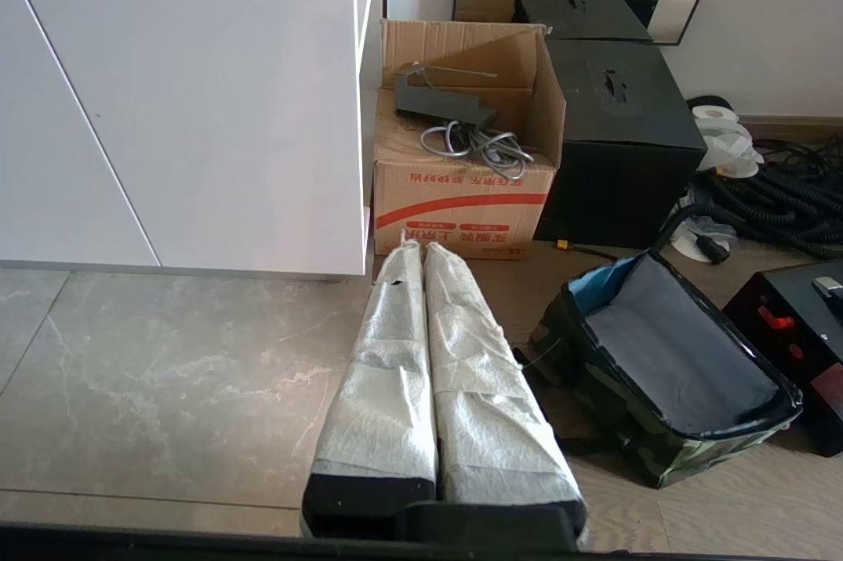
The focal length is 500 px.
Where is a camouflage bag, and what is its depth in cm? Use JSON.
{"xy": [635, 342], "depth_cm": 87.2}
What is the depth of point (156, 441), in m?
0.761
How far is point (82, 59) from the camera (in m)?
0.560
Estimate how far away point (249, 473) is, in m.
0.733
